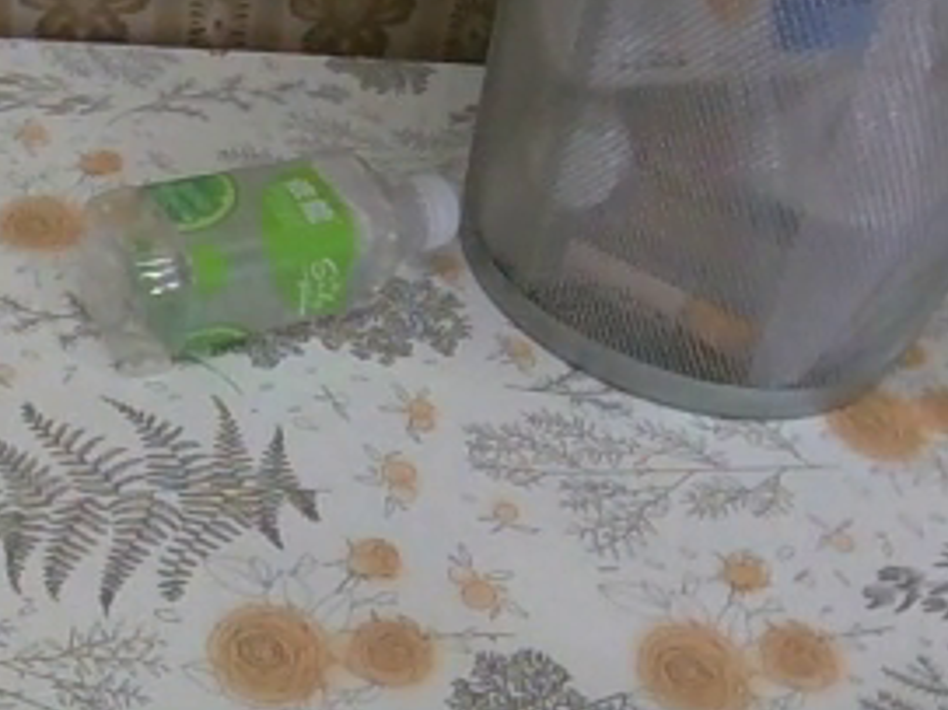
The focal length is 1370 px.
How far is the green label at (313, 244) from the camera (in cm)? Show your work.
Real span ≈ 5.9 cm
Edges: (295, 170), (330, 313)
Span in pixels = √((330 − 295)² + (313 − 170)²) = 147 px
Depth = focal length × real span / span in pixels = 1370 × 5.9 / 147 = 55.0 cm
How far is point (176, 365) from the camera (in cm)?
54.3
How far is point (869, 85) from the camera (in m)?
0.438
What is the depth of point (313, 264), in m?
0.529
